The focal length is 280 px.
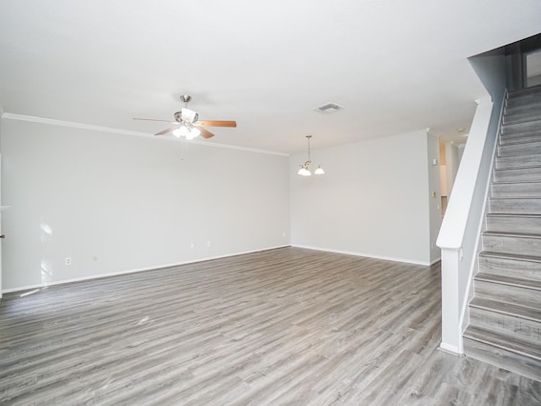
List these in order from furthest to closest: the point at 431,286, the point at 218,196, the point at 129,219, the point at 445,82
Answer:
the point at 218,196, the point at 129,219, the point at 431,286, the point at 445,82

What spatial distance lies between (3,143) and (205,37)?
13.5ft

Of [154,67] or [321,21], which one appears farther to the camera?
[154,67]

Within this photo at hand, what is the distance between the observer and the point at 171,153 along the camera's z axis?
601cm

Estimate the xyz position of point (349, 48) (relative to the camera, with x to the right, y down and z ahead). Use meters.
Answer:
(0.73, -1.45, 2.65)

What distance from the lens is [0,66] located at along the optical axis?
2.76 m

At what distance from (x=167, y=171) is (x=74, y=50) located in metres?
3.52

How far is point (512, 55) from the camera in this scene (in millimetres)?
5555

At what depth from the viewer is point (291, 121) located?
16.3ft

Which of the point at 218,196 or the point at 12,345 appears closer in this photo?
the point at 12,345

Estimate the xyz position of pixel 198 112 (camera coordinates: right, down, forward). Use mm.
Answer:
(-1130, -1409, 4330)

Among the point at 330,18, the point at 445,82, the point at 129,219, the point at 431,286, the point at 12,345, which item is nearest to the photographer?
the point at 330,18

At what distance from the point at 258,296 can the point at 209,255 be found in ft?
9.39

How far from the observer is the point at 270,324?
3.20m

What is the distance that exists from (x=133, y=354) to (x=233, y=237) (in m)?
4.59

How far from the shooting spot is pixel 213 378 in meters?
2.23

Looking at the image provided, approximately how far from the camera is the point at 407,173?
6083 millimetres

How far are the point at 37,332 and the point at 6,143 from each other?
3.13 metres

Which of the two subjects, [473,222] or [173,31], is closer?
[173,31]

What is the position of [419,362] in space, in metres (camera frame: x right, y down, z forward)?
(1.28, 1.37, 2.45)

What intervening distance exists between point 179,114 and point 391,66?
8.36 feet

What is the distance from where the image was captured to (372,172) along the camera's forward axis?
260 inches

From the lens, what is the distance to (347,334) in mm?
2950
